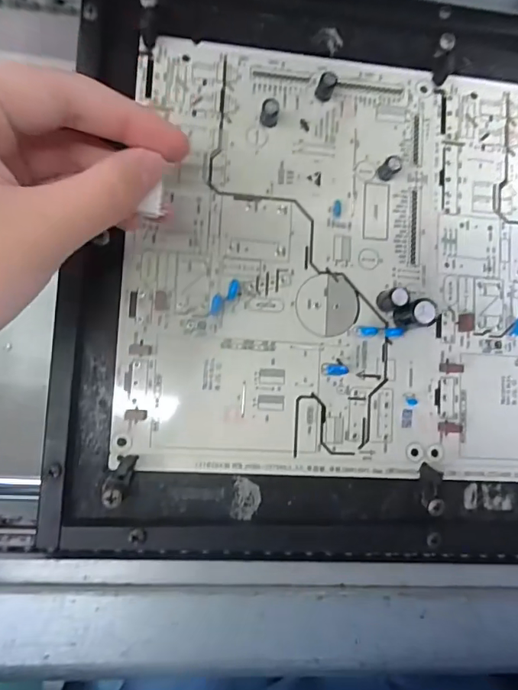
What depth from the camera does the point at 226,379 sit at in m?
0.214

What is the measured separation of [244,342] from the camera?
21.6 centimetres

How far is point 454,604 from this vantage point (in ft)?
0.692

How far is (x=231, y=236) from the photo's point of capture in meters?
0.219

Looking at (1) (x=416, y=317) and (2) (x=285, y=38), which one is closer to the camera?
(1) (x=416, y=317)

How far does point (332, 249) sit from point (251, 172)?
0.171 feet

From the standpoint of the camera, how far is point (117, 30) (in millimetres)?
213

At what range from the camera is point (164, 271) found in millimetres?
214

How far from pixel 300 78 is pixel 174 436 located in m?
0.179

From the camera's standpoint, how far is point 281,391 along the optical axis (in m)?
0.217

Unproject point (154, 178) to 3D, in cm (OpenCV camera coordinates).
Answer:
(-3.5, -5.7, 16.1)

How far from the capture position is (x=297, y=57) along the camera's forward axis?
0.230 meters

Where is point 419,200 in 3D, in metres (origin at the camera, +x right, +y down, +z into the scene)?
(0.078, -0.070, 0.232)

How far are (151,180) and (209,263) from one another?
6.1cm

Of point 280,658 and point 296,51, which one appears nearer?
point 280,658

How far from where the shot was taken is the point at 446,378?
8.92 inches

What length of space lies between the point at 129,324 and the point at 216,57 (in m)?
0.132

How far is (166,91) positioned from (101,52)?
0.102 feet

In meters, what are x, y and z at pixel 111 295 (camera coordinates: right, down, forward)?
(-0.064, -0.022, 0.208)

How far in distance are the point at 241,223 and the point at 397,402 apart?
0.111 meters
